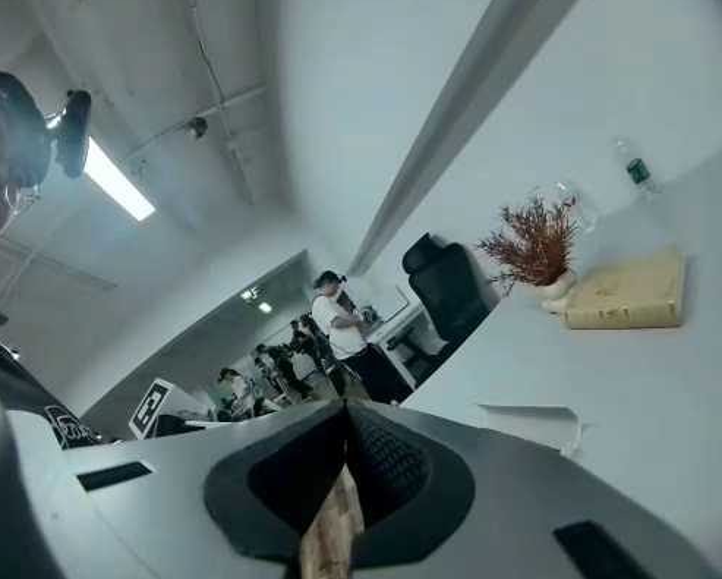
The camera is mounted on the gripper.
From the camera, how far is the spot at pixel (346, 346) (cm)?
201.7 centimeters or so.
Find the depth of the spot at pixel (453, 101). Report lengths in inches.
That's 29.3 inches.
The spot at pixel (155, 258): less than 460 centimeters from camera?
yes
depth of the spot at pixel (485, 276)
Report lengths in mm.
Roughly 1226 millimeters.
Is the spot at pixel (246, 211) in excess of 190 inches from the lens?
no
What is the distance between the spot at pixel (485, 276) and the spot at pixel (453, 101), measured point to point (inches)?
Around 36.2 inches, point to point.
